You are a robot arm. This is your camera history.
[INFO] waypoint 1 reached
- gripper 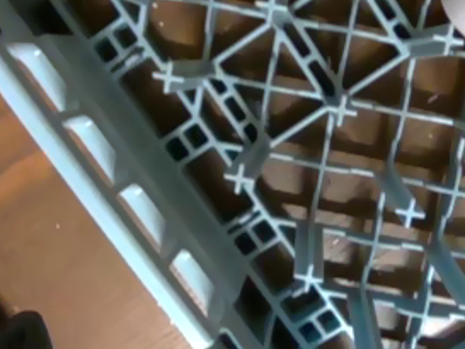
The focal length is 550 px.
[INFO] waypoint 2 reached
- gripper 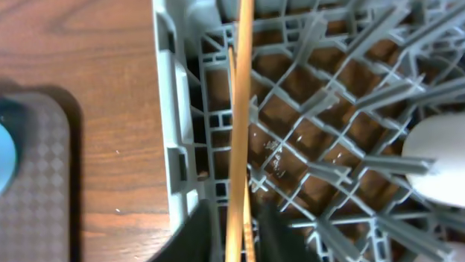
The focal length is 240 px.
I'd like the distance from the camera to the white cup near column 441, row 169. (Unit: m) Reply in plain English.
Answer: Approximately 0.169m.
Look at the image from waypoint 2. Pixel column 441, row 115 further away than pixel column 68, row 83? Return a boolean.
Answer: false
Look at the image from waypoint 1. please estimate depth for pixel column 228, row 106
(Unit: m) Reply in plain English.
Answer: Estimated at 0.315m.
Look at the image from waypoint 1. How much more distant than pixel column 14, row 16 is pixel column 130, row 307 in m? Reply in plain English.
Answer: Depth difference is 0.094m.
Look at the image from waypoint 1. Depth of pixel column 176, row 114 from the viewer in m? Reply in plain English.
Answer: Approximately 0.325m.
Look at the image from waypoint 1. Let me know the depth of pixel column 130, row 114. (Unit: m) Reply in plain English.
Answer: Close to 0.313m.
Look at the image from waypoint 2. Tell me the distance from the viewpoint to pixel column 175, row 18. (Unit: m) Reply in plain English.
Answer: Maybe 0.182m.
